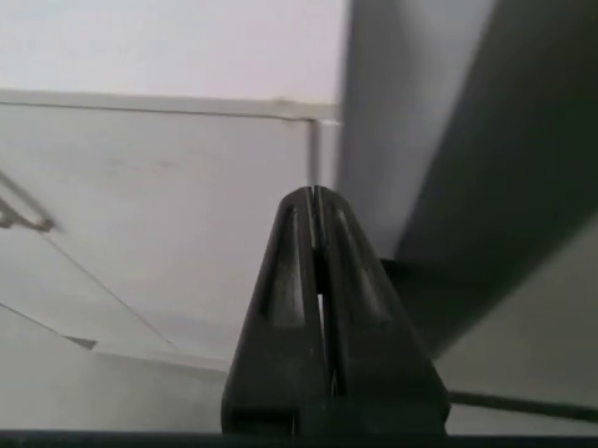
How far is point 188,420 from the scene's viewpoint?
92.3 centimetres

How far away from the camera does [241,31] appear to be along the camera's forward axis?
294 mm

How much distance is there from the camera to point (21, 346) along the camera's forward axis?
101.8cm

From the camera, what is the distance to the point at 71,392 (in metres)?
0.959

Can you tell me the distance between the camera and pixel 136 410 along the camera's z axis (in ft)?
3.076

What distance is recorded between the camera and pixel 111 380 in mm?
961
